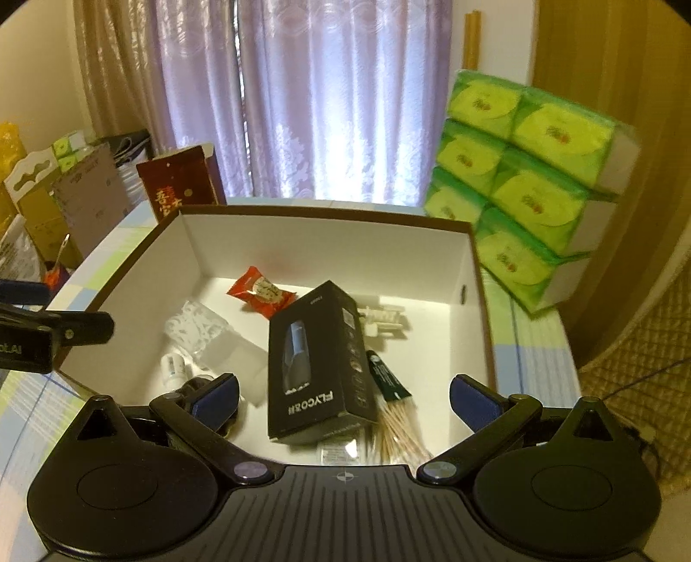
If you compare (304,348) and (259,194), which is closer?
(304,348)

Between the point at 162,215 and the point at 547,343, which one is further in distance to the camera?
the point at 162,215

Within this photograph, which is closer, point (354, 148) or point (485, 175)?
point (485, 175)

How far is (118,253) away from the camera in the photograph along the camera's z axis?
47.9cm

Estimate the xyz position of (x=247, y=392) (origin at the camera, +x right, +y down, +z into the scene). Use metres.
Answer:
(-0.094, 0.090, 0.294)

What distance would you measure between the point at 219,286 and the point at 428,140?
109.2 cm

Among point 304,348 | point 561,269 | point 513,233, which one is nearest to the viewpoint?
point 304,348

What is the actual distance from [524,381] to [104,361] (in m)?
0.433

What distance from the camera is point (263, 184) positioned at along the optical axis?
4.647 feet

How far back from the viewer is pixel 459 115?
38.9 cm

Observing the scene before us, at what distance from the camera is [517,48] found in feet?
1.181

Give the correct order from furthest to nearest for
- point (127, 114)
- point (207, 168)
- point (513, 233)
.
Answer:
point (127, 114) → point (207, 168) → point (513, 233)

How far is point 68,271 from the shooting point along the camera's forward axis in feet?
2.855

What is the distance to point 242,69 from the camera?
3.386 feet

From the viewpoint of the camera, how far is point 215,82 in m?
1.071

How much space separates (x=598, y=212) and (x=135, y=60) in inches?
68.78

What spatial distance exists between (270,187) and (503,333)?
1.330 m

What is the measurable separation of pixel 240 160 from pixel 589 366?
154.0 cm

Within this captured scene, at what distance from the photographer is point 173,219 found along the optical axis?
344 millimetres

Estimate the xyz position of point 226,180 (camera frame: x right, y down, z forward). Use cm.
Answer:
(-57.7, -57.7, 143.3)

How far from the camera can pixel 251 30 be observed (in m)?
0.914

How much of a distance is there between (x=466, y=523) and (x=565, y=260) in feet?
1.157

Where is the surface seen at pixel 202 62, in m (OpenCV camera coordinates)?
(-0.609, -1.010, 1.007)
